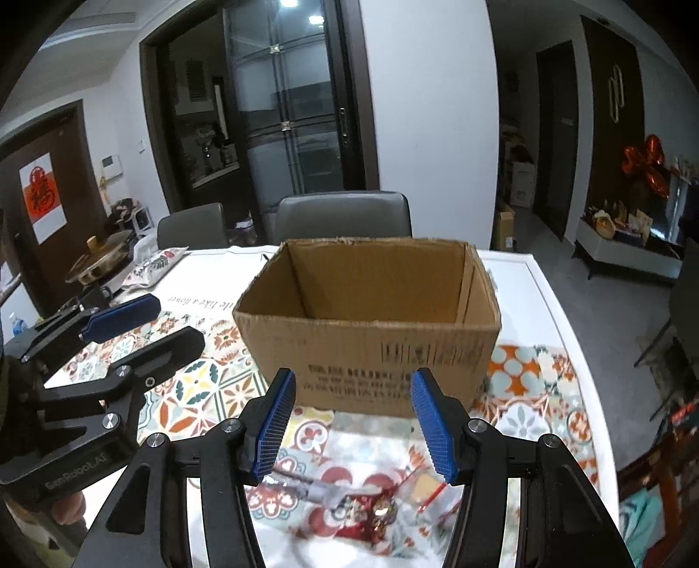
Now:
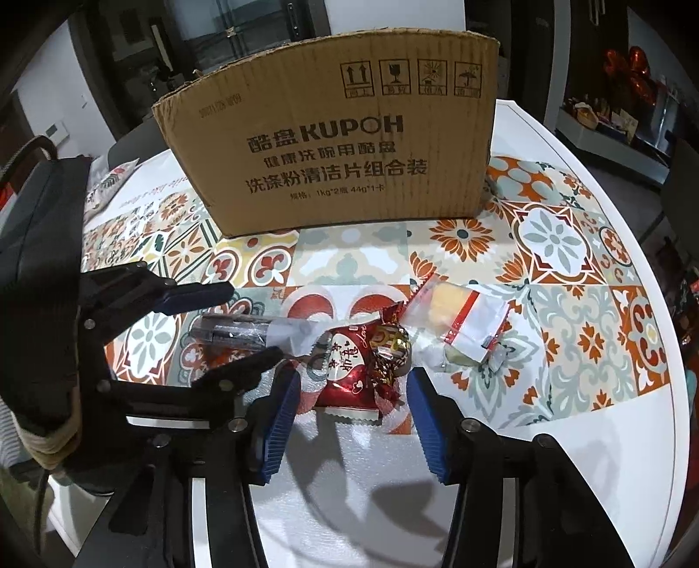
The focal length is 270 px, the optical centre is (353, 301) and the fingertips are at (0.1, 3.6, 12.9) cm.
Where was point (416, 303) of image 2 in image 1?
[406, 484]
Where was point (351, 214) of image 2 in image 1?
[373, 410]
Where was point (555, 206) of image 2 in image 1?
[534, 398]
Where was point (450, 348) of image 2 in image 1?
[420, 515]
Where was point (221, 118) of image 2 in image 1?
[290, 347]
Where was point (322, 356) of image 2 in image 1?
[341, 506]
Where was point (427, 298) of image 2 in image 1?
[414, 482]
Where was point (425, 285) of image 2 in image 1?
[415, 472]
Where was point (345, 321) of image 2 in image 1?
[359, 490]
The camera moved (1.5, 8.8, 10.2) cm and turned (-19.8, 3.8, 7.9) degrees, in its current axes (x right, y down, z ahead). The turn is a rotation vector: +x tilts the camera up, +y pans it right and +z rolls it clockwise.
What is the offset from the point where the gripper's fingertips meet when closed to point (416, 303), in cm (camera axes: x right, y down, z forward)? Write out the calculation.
Match in image 1: (406, 484)
Lens distortion: too large to triangulate
Depth by eye ≈ 16.8 cm
Right of the camera = (x − centre x) × depth / focal length = (416 − 353) × 16.8 / 270 = 3.9 cm
Down from the camera = (y − centre y) × depth / focal length = (303 − 301) × 16.8 / 270 = 0.1 cm
Offset = (right, down, depth) − fingertips = (3.9, 0.1, 16.8) − (0.1, 3.6, 12.9) = (3.8, -3.5, 3.9) cm
Between the fingers? no
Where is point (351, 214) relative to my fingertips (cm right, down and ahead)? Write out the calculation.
Match in image 1: (373, 410)
Lens distortion: too large to triangulate
Depth by eye ≈ 21.1 cm
Right of the camera ≈ -0.2 cm
Down from the camera ≈ -7.0 cm
Offset = (right, down, depth) − fingertips = (-0.2, -7.0, 21.1) − (0.1, 3.6, 12.9) = (-0.3, -10.6, 8.2) cm
Between the fingers? no
